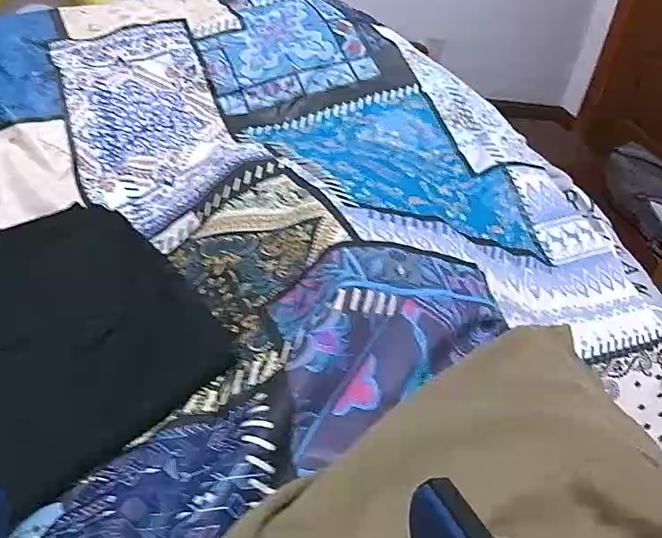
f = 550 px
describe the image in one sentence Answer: A bed with a colorful patchwork-style bedspread has a black cloth item and a khaki-colored cloth item lying on it, with a pale wall and reddish-brown wood behind.
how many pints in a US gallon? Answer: 8 pints
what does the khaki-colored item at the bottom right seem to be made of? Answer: Woven fabric, maybe cotton
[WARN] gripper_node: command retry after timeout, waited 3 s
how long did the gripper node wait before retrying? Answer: 3 s
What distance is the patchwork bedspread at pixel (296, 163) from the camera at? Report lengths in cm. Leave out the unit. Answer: 43.4
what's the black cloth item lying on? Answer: It's lying on the patchwork-style bedspread.
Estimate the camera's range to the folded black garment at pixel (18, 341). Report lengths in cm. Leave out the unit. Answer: 32.7
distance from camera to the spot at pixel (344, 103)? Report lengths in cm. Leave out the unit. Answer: 60.3
